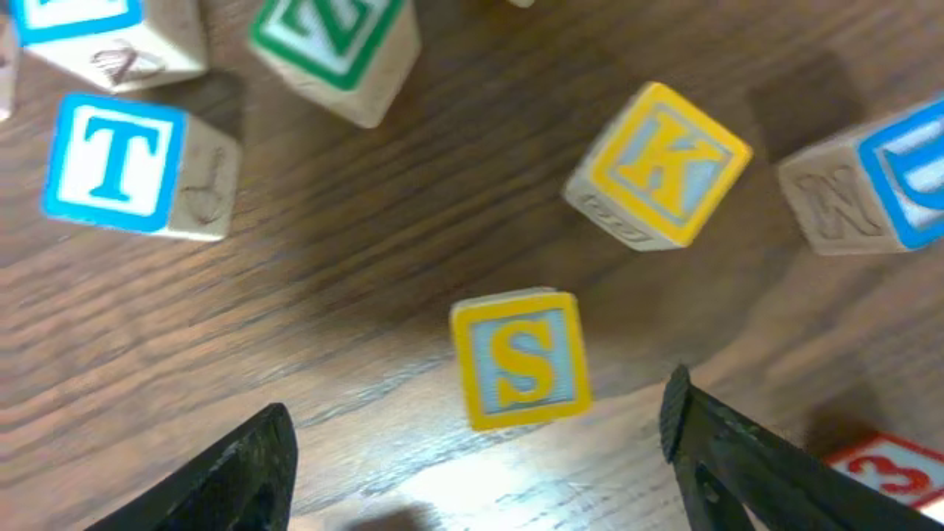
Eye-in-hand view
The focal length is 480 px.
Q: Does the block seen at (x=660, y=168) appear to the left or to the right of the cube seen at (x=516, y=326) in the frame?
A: Right.
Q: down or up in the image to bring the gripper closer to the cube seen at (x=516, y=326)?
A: Up.
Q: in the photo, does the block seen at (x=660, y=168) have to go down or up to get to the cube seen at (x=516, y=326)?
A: Down.
